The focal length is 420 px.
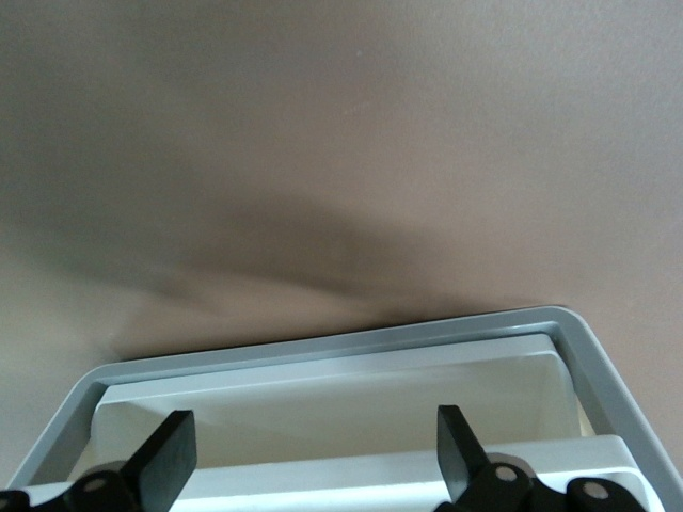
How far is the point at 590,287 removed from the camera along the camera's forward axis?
20.1 centimetres

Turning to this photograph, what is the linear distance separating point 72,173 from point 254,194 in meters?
0.078

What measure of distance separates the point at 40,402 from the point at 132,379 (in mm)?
114

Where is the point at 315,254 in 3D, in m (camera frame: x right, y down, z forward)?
(-0.014, -0.003, 0.196)

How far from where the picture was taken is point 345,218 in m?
0.183

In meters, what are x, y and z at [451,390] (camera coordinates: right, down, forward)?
(0.054, 0.065, 0.207)

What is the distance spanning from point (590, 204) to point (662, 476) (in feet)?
0.339

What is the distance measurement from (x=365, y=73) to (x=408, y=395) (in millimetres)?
152

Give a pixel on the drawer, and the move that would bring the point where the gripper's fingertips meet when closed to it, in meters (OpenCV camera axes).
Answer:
(330,411), offset (0.003, 0.018, 0.057)

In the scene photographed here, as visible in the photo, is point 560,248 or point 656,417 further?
point 656,417

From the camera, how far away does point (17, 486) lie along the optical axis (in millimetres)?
194

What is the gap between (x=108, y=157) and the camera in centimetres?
16.9

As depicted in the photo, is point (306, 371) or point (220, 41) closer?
point (220, 41)

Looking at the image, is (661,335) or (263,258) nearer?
(263,258)

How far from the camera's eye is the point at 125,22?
13.8 cm

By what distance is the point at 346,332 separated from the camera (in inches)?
9.06

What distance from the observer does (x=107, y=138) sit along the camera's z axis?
164mm

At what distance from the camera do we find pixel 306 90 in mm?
149
